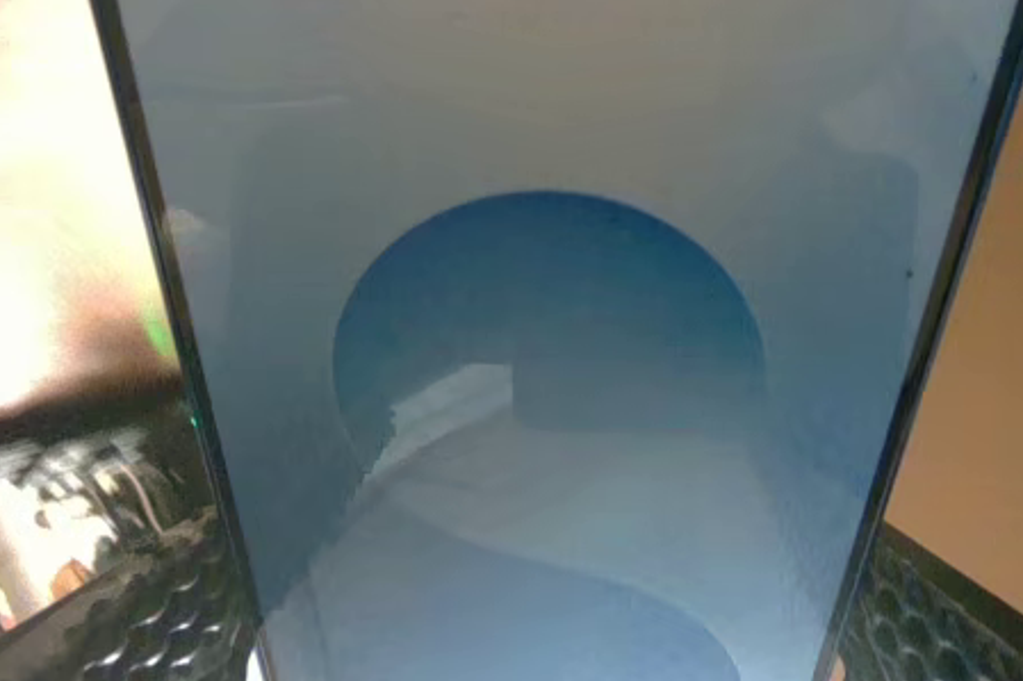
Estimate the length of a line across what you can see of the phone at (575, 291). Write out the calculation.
Physical size ≈ 7.4 cm
Edges: (167, 291), (951, 291)
Size in the image = 951 - 167 = 784 px
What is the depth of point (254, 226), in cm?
6.7
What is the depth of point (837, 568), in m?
0.084
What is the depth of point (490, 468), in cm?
7.8
